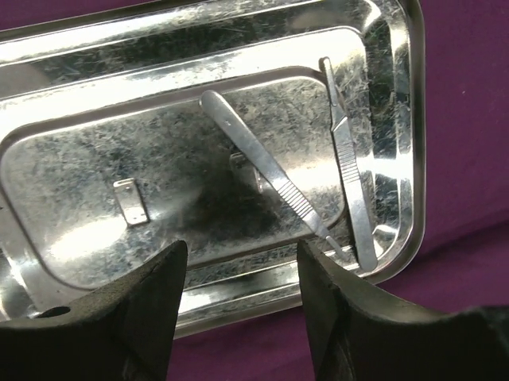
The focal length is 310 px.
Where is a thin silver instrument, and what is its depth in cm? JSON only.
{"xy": [215, 105], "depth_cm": 14.7}
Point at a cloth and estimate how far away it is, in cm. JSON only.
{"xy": [458, 271], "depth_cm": 20.6}
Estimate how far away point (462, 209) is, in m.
0.190
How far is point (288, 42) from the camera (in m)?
0.143
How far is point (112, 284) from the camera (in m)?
0.092
